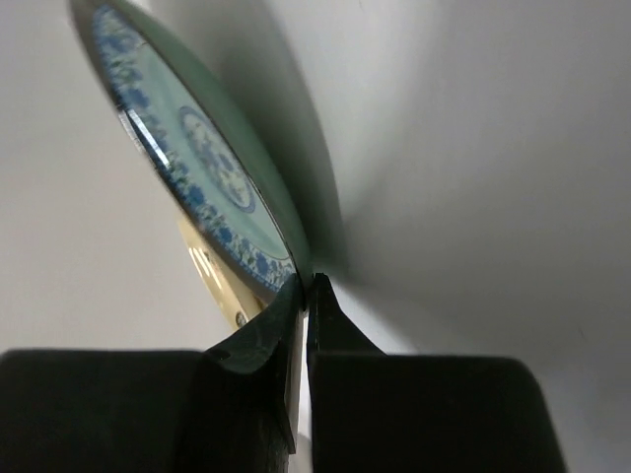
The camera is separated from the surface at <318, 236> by 14.4 centimeters.
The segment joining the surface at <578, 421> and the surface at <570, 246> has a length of 4.1 centimeters.
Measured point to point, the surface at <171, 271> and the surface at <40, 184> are 16.7 centimeters apart.
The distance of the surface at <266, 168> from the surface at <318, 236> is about 3.5 centimeters.
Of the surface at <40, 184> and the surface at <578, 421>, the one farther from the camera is the surface at <40, 184>.
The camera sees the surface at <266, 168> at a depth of 12.2 centimeters.
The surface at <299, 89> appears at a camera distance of 10.8 centimeters.
